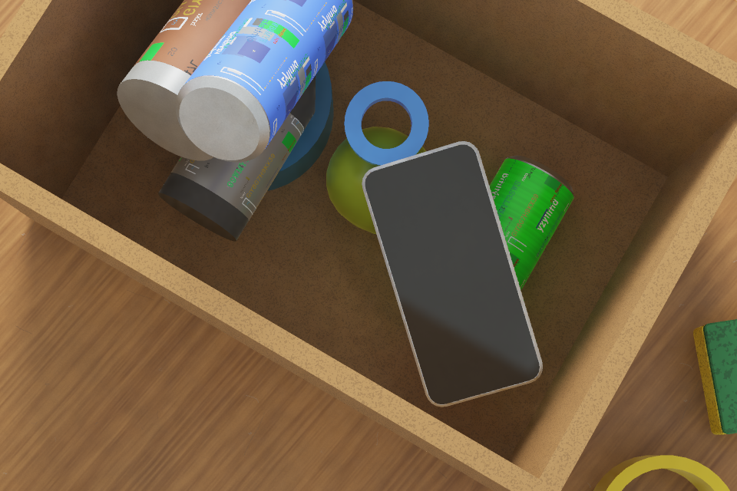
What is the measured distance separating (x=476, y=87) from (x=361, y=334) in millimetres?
191

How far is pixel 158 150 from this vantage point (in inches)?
37.93

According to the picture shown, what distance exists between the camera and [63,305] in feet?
3.119

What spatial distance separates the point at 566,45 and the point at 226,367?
0.317 metres

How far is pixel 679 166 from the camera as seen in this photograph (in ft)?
3.009

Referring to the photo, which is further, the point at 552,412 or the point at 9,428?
the point at 9,428

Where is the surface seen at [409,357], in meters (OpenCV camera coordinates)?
(0.028, 0.076, 0.942)

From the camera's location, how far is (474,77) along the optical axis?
97.1cm

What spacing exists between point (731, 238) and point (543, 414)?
196 mm

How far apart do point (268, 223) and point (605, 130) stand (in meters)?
0.239

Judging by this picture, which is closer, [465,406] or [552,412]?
[552,412]

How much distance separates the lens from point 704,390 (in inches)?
36.86

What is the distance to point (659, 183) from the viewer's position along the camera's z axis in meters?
0.959

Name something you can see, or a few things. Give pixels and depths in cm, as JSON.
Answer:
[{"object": "phone", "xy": [452, 274], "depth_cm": 86.1}]

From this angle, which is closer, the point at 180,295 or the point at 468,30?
the point at 180,295

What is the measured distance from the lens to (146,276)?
0.732 metres

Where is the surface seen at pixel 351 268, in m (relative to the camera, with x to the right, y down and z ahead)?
(-0.012, 0.016, 0.951)

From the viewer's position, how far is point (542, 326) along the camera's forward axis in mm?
944
